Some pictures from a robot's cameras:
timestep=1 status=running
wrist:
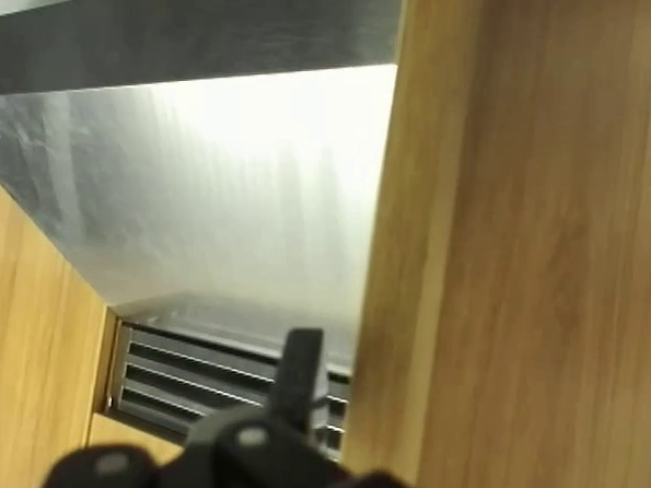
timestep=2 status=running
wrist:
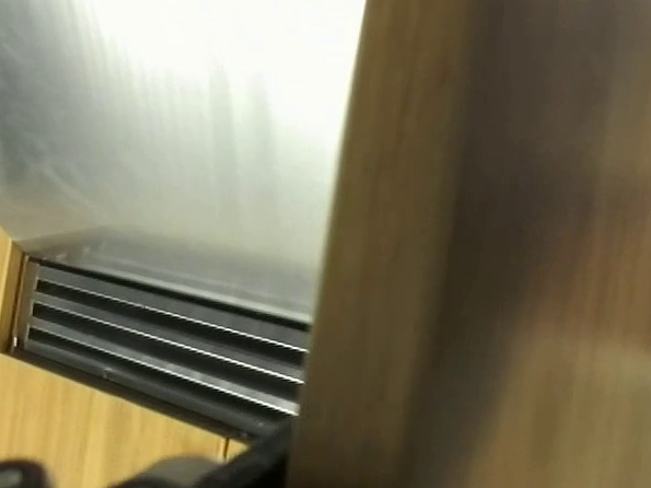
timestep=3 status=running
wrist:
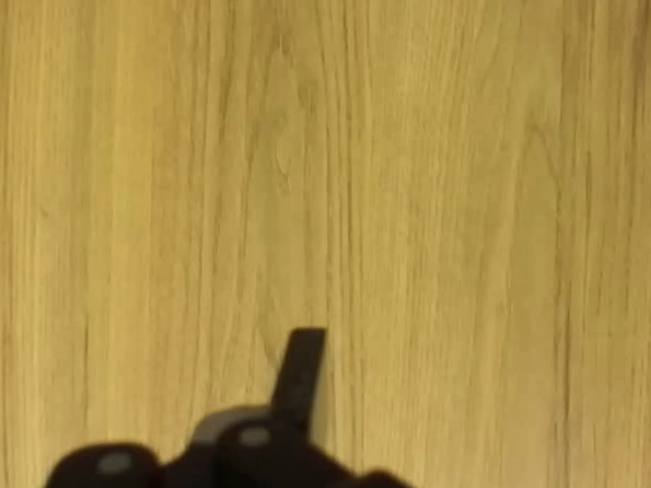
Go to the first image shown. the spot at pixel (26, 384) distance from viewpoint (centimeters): 116.3
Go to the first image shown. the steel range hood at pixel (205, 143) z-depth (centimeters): 61.0
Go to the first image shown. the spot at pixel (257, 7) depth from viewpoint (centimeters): 50.9
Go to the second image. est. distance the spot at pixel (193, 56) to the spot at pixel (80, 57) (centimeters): 11.3
